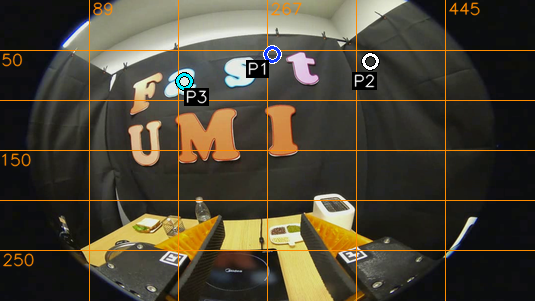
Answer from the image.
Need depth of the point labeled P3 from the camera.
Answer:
about 847 mm
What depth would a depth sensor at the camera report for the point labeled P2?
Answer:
about 752 mm
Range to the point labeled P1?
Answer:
about 899 mm
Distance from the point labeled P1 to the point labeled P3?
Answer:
about 624 mm
